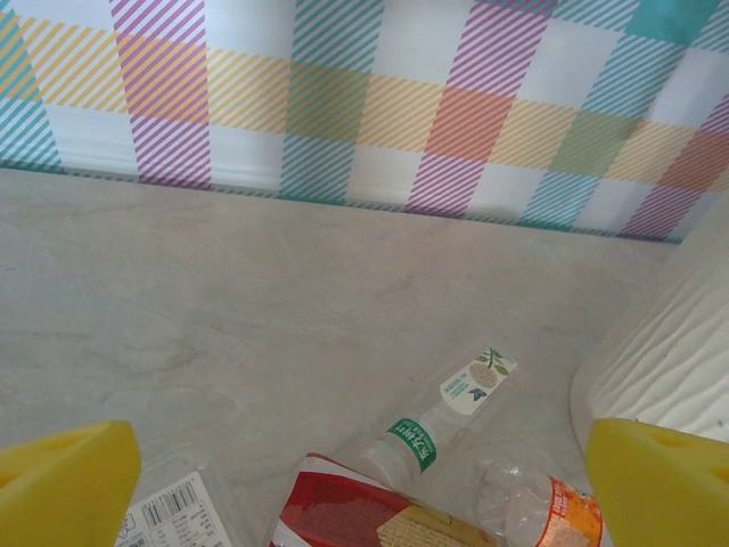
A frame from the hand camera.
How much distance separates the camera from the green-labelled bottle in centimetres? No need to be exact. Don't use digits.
thirty-four centimetres
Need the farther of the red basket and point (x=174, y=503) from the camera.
no red basket in this image
